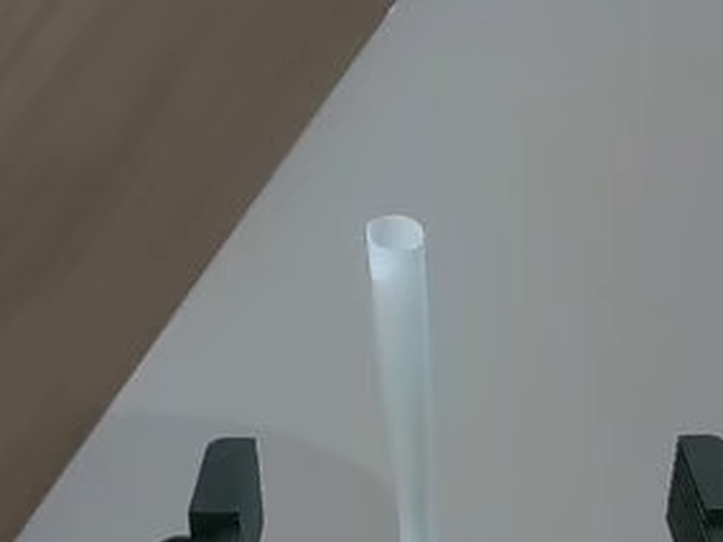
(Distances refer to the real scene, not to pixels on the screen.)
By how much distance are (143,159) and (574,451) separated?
34.9cm

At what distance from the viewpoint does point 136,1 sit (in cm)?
51.3

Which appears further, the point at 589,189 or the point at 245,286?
the point at 245,286

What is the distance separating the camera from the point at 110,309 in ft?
2.241

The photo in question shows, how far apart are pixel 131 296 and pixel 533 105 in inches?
12.43

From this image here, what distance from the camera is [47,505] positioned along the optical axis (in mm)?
770

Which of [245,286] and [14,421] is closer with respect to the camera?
[14,421]

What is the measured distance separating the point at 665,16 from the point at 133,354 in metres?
0.462

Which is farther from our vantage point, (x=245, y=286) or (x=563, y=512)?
(x=245, y=286)

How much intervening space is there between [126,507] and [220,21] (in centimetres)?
37.4

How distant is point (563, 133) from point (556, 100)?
26 millimetres

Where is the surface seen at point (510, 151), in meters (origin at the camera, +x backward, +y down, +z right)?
(-0.726, -0.087, 0.109)

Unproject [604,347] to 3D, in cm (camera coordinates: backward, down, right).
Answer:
(-69.3, 5.4, 17.1)

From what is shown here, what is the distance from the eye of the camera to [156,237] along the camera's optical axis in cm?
67.6

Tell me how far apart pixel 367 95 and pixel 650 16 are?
216 millimetres

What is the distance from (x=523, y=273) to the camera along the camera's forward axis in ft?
2.342

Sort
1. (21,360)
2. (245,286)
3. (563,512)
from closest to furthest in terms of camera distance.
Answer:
(21,360)
(563,512)
(245,286)

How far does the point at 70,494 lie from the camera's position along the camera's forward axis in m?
0.767

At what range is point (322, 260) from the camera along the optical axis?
75.2 centimetres

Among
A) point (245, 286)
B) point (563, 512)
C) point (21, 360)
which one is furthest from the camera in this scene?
point (245, 286)

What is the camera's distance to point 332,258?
75.1 centimetres

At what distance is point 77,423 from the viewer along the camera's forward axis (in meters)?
0.742

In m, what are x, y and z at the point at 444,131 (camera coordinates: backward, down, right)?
(-0.741, -0.104, 0.062)
